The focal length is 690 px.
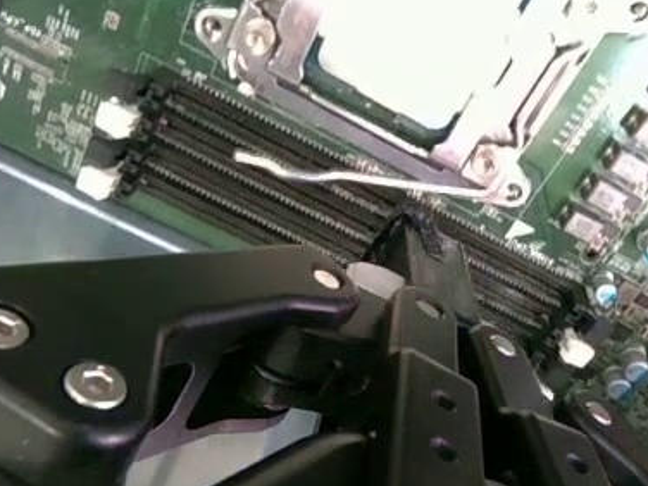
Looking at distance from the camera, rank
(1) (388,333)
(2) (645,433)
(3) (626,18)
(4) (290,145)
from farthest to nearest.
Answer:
(2) (645,433) > (4) (290,145) > (3) (626,18) > (1) (388,333)

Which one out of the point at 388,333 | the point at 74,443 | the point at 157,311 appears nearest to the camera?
the point at 74,443

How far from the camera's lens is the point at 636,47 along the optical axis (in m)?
0.175

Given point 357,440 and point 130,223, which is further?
point 130,223

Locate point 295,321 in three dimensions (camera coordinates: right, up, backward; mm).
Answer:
(-4, -12, -107)

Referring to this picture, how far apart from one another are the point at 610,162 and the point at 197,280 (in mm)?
131

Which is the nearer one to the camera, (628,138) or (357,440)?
(357,440)

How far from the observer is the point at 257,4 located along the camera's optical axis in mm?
180

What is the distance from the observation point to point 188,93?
195mm

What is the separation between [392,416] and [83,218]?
0.151m

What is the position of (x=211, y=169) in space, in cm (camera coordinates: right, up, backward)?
(-3.3, 2.1, -20.7)

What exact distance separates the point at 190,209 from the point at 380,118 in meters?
0.065

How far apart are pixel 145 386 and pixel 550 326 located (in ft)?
0.527

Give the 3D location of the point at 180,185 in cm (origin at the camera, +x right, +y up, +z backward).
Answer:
(-4.3, 1.7, -21.1)

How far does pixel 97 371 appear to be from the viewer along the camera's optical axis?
0.076 meters

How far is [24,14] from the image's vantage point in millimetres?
197

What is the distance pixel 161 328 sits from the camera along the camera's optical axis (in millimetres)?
87

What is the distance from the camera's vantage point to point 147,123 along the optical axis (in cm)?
19.1

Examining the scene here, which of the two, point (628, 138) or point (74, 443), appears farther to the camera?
point (628, 138)

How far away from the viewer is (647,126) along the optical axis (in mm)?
177

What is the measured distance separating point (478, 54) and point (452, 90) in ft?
0.036

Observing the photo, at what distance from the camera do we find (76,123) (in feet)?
0.688

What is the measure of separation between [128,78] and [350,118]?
2.30 inches
